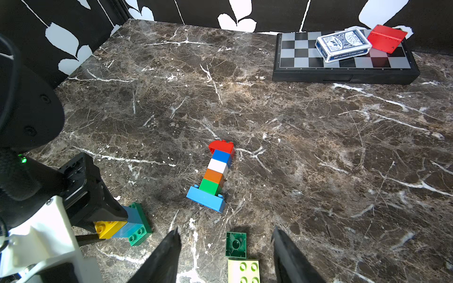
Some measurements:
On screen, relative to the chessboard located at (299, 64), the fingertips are lower.
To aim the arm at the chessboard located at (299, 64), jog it 176 mm right and 81 mm up.
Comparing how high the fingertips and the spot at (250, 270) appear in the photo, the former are higher.
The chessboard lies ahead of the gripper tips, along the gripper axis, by 357 mm.
